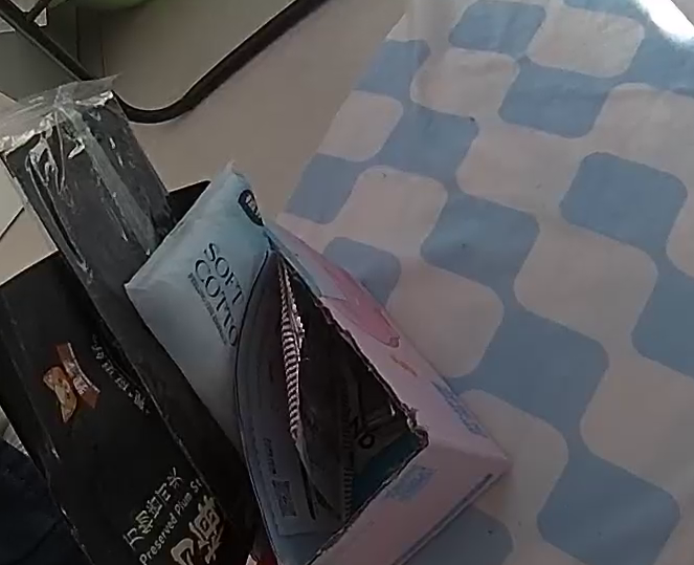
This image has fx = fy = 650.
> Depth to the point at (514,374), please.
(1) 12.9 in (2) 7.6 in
(1) 12.9 in
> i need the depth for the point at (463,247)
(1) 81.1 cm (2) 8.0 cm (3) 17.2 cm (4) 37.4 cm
(4) 37.4 cm
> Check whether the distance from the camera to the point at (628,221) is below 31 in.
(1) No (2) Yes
(2) Yes
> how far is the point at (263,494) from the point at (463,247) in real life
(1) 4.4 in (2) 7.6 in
(2) 7.6 in
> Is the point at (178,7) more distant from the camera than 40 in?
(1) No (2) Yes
(1) No
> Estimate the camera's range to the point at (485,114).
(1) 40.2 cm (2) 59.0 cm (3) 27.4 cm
(1) 40.2 cm
